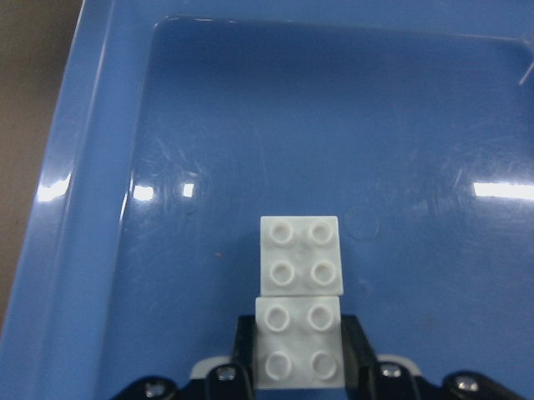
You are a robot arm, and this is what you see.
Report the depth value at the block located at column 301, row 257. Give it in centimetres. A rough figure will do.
15 cm.
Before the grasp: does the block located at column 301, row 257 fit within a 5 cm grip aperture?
yes
